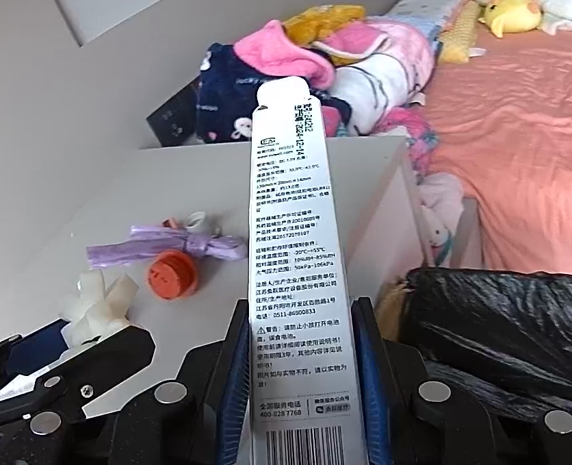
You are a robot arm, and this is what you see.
**Question:** How far is the point at column 211, row 76 from me, looking through this camera in centimeters? No need to be exact. Number only.
**Answer:** 72

**Question:** What's the distance to the point at column 111, row 253 from the camera position in centimeters? No need to be exact. Number only.
**Answer:** 35

**Question:** The point at column 168, row 359 is how far from the camera in centimeters? No need to be exact. Number only.
**Answer:** 33

**Question:** Can you estimate how far the point at column 111, row 253 is from the point at column 168, row 359 in centimeters? No need to be exact. Number only.
**Answer:** 11

**Question:** How far is the point at column 531, row 284 to the point at column 521, row 398 in centimeters? No need to be exact. Number only.
**Answer:** 18

**Question:** how far apart the point at column 211, row 76 and the point at column 398, row 222
[centimeters] No need to be exact. Number only.
**Answer:** 47

**Question:** Could you estimate how much farther the point at column 521, row 398 is from the camera than the point at column 531, row 284 in centimeters? No need to be exact. Number only.
**Answer:** 8

